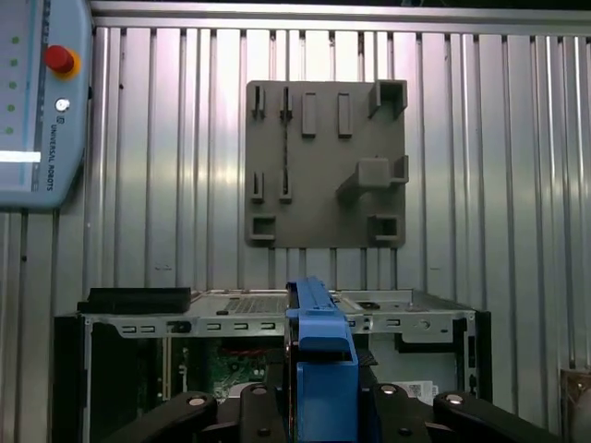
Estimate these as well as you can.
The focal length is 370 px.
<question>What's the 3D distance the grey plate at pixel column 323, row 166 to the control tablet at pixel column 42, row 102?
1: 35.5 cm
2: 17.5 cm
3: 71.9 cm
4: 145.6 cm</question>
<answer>1</answer>
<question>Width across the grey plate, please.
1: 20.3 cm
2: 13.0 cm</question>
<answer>1</answer>
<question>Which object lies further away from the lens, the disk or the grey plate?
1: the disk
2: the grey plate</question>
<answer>2</answer>
